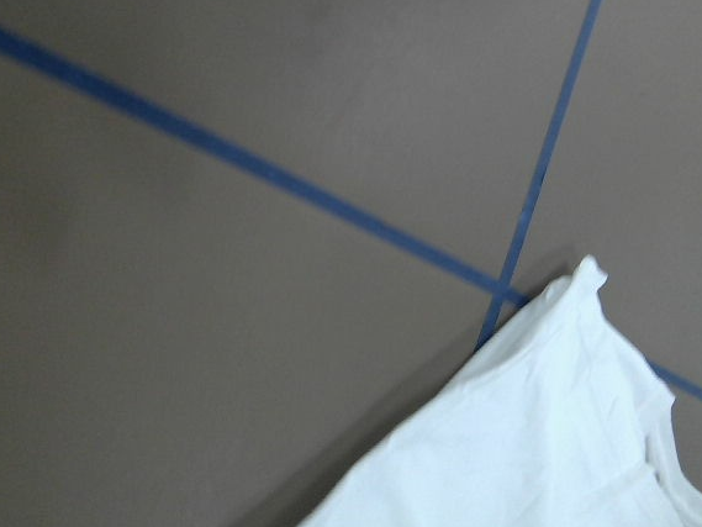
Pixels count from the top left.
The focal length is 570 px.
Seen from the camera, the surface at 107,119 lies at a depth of 10 in.
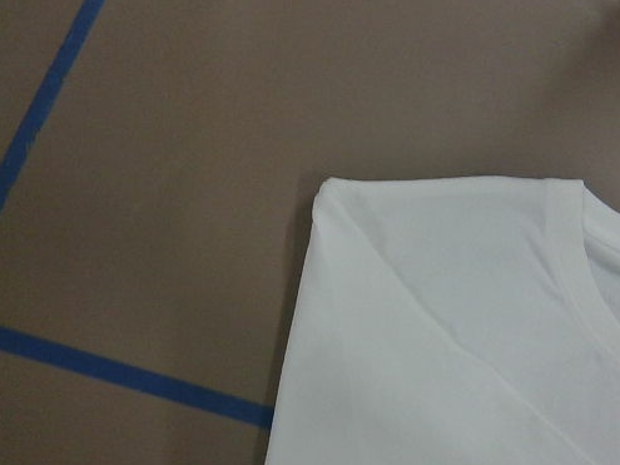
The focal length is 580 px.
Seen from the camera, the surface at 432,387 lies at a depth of 12 in.
